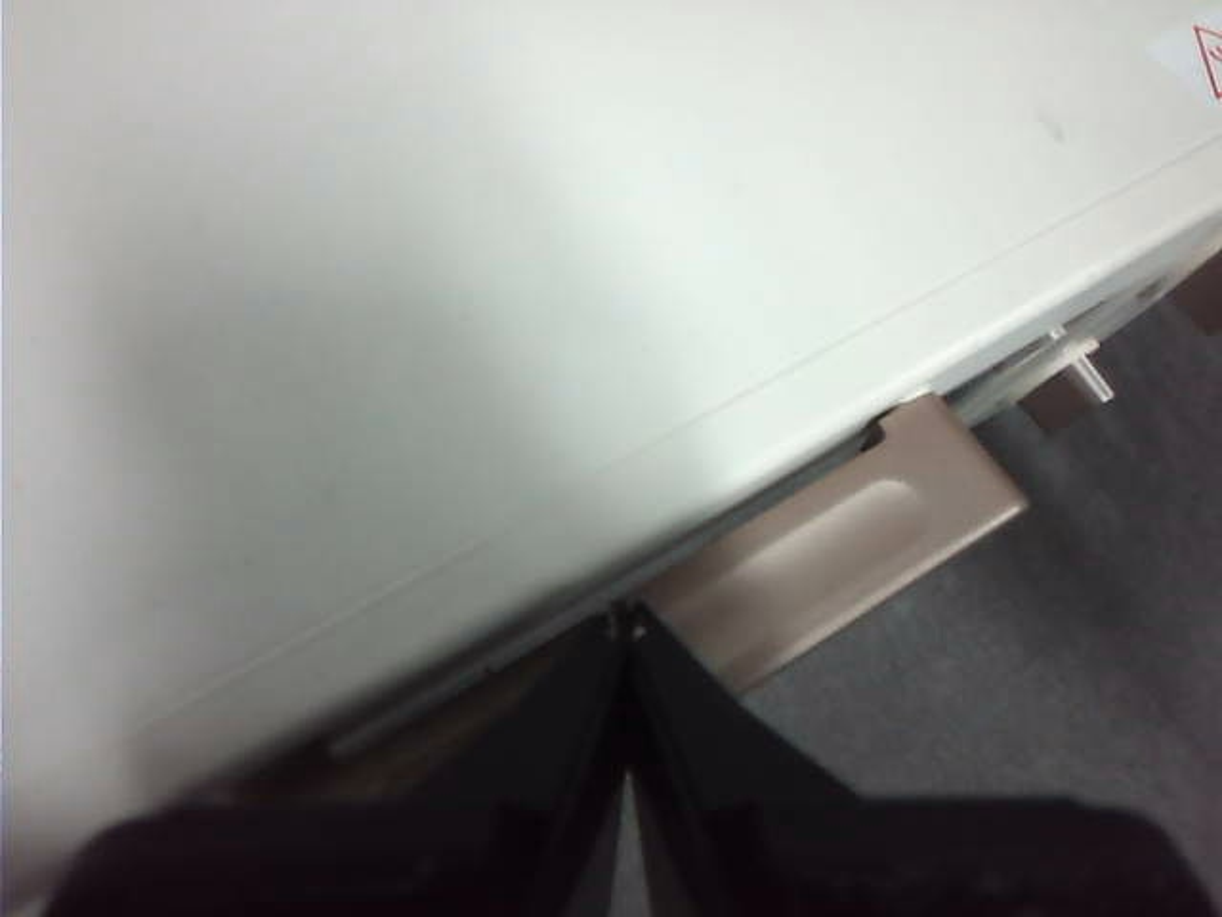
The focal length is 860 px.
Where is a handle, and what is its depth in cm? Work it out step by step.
Location: (839, 566)
Endpoints: (795, 493), (874, 604)
Apparent size = sqrt((874 - 795)^2 + (604 - 493)^2) = 136 px
True size: about 2.2 cm
Depth = focal length * true size / apparent size = 860 * 2.2 / 136 = 13.9 cm
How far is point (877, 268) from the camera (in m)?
0.150
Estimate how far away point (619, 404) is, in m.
0.139
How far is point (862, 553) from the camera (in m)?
0.145
